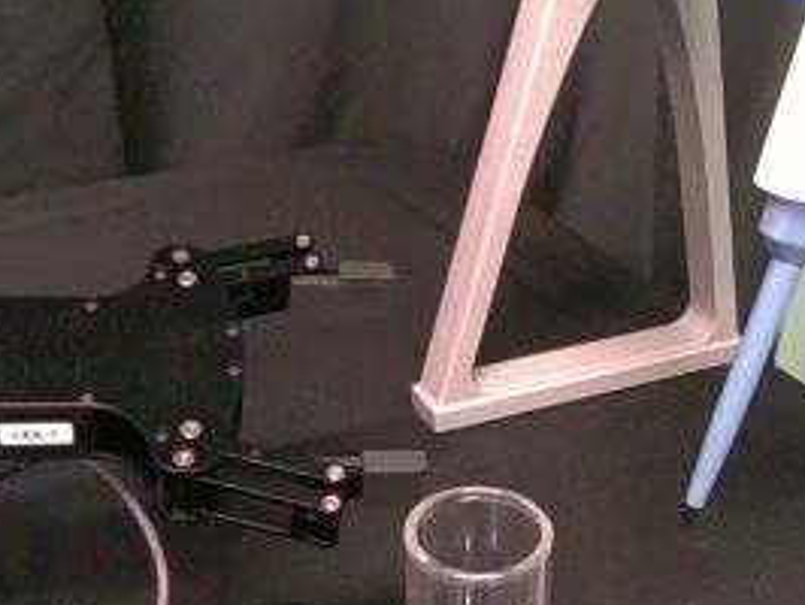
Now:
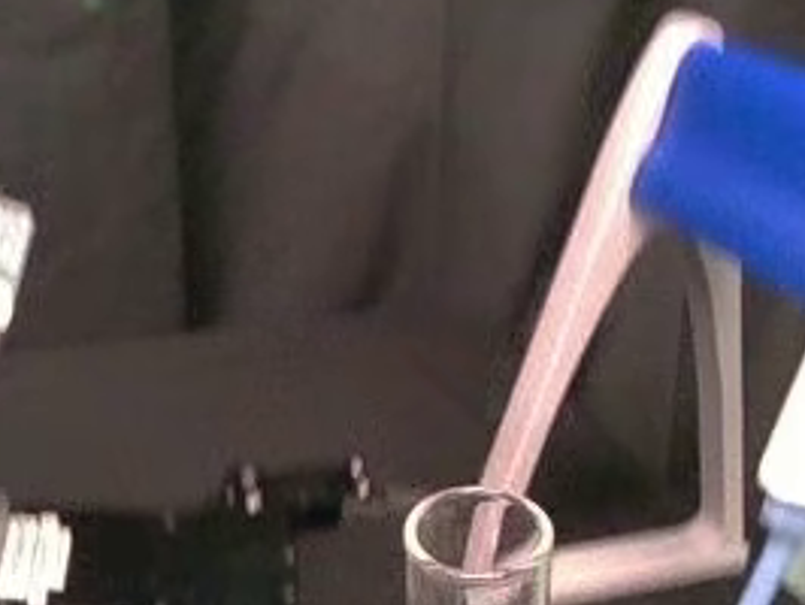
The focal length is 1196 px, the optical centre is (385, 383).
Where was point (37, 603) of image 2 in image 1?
out of view
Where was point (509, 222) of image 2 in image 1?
[466, 36]
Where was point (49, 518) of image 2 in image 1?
out of view
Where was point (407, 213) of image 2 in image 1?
[354, 32]
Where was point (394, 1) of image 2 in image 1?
out of view
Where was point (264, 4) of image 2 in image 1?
out of view
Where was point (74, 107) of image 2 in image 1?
out of view
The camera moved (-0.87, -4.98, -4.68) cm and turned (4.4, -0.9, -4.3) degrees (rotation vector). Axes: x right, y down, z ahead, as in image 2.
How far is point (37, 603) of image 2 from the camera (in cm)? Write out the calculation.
Same point in image 1: out of view, so can't triangulate
Depth ≈ 37.3 cm
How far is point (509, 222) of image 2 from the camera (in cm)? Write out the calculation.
Same point in image 1: (466, 36)
Lens distortion: small
With the camera's turn undone = (466, 36) rotated by (-4.4, 0.9, 4.3) degrees = (505, 141)
Disparity in y = 141 - 222 = -81 px
Pixels from centre = 141 - 383 = -242 px
Depth = (focal length * move down - pixels from centre * move ahead) / disparity = (1196 * (-4.98) - (-242) * (-4.68)) / (-81) = (-5956.08 - 1132.56) / (-81) = -7088.64 / (-81) = 87.5 cm
